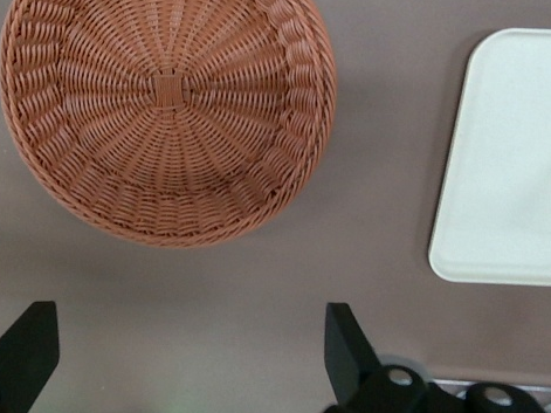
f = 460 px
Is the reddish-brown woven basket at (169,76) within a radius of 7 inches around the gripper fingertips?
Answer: No.
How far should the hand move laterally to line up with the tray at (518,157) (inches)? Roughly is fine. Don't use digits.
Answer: Right twelve inches.
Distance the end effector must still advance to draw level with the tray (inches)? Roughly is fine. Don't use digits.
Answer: Eleven inches.
